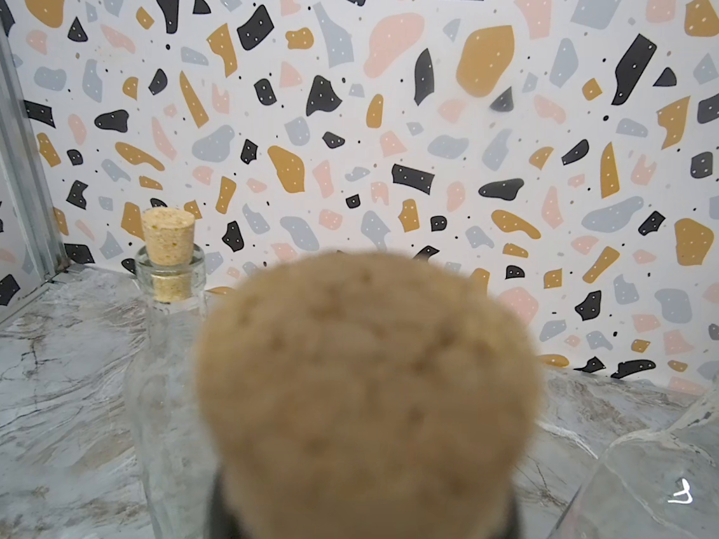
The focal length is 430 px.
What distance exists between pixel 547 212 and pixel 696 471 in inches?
15.03

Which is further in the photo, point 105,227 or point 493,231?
point 105,227

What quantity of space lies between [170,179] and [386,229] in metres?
0.297

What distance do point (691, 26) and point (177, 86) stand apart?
54.9 cm

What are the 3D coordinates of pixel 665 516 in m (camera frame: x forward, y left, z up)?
(0.201, -0.148, -0.113)

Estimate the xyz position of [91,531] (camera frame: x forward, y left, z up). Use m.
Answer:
(0.320, 0.216, -0.197)

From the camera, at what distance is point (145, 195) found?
596 mm

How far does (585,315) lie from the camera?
0.587 meters

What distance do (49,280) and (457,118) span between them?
23.58 inches

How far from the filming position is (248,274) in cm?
62.7

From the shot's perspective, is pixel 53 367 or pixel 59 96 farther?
pixel 59 96

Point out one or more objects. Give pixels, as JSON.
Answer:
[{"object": "cork", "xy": [365, 429]}]

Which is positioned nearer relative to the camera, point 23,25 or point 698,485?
point 698,485

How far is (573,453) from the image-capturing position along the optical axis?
0.465m

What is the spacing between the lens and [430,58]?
0.489 metres

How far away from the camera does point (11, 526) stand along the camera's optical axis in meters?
0.314

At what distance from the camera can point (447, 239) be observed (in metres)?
0.573

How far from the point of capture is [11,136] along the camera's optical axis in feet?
1.829
